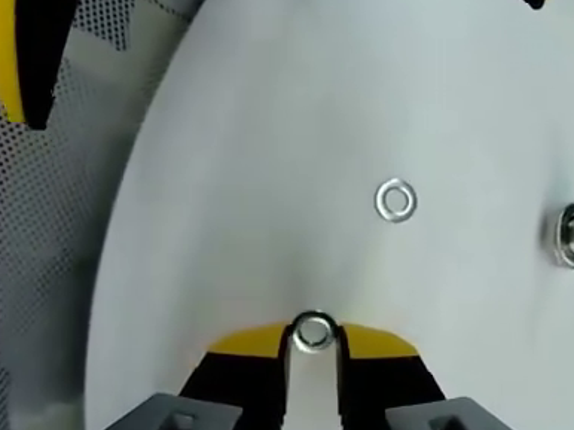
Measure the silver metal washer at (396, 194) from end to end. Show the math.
Physical size ≈ 2.0 cm
Opposite edges: (396, 179), (396, 222)
Size in pixels = 222 - 179 = 43 px
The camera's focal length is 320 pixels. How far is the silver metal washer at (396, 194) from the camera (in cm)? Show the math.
Depth = focal length × physical size / size in pixels = 320 × 2.0 / 43 = 14.9 cm
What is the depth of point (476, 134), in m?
0.143
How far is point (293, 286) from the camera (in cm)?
13.2
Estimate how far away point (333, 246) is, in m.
0.135
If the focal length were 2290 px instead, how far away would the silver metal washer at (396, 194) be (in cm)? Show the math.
Depth = focal length × physical size / size in pixels = 2290 × 2.0 / 43 = 106.5 cm
